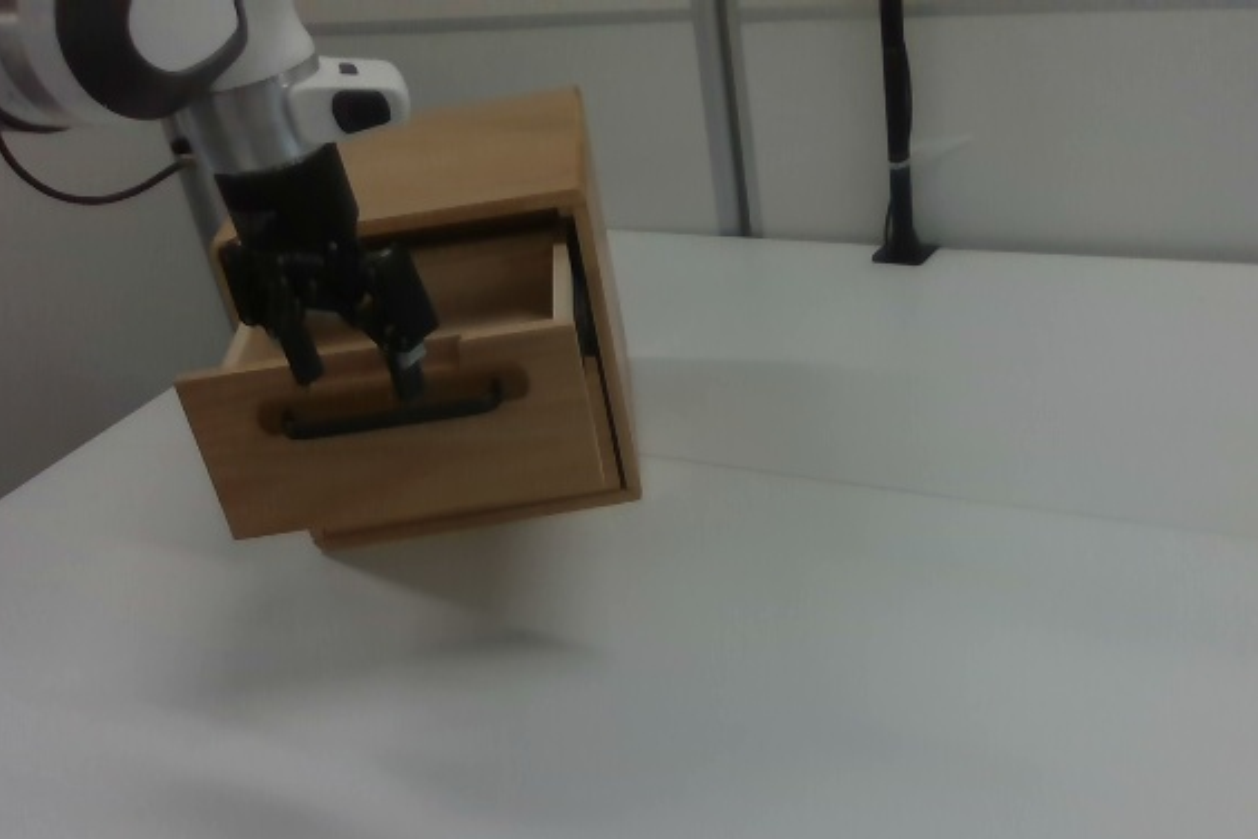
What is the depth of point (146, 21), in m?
0.663
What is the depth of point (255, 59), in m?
0.751
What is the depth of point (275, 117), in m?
0.768
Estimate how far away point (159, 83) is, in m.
0.679
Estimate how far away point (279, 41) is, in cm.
75.9
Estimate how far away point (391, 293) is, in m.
0.827
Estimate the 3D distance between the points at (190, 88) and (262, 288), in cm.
21.8
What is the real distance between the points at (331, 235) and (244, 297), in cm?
11.2
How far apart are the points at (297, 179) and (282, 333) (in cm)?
13.8
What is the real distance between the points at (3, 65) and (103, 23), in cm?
6.3
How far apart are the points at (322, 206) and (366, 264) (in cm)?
4.3
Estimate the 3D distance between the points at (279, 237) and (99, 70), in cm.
16.5
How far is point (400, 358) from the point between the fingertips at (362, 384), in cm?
6.1
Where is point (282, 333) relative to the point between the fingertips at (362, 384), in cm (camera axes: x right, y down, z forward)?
-5.1, -3.3, -1.1
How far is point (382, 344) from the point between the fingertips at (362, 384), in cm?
6.5
